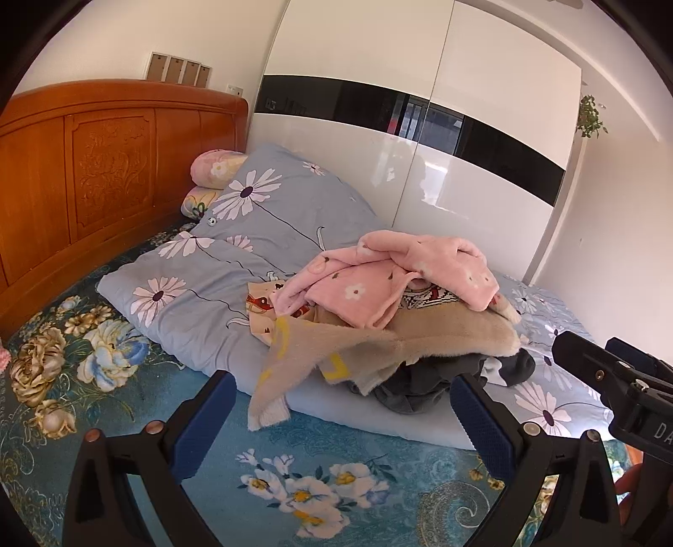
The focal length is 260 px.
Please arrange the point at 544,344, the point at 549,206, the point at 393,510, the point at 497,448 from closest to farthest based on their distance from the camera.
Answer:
the point at 497,448
the point at 393,510
the point at 544,344
the point at 549,206

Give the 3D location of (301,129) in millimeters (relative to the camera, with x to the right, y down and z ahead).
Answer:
(-239, -1032, 1353)

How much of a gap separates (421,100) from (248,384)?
1620 mm

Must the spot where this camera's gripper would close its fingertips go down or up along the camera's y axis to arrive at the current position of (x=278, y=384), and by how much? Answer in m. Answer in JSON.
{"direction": "down", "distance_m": 0.086}

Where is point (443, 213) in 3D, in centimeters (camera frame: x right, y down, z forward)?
(64.5, -52.2, 147.5)

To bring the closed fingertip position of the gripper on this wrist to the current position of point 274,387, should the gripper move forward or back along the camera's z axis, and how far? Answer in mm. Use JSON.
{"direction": "forward", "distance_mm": 207}

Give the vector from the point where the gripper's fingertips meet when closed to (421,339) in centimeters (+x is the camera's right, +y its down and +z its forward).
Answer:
(11.5, 2.6, 22.0)

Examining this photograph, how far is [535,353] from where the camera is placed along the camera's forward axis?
63.1 centimetres

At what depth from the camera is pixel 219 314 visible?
0.50 meters

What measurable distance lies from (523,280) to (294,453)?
1.93 metres

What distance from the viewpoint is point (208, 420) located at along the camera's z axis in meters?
0.08

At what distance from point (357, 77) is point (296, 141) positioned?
1.863 feet

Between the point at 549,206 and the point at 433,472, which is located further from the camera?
the point at 549,206

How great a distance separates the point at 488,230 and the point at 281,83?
5.424 ft

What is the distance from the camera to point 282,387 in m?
0.33

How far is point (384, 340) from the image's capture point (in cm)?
34.8

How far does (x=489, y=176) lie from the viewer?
1.29 meters

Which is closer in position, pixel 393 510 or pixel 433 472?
pixel 393 510

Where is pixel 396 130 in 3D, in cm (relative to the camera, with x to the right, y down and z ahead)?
(32.8, -97.6, 127.5)

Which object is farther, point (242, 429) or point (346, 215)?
point (346, 215)

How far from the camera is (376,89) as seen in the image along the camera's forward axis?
1152 millimetres

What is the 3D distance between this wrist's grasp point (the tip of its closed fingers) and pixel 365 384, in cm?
31.0

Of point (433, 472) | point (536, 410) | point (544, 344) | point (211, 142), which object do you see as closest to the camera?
point (433, 472)

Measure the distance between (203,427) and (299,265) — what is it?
723 millimetres

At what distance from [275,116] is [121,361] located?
159.4cm

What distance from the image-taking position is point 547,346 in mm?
730

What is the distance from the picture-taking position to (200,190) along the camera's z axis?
92.3 centimetres
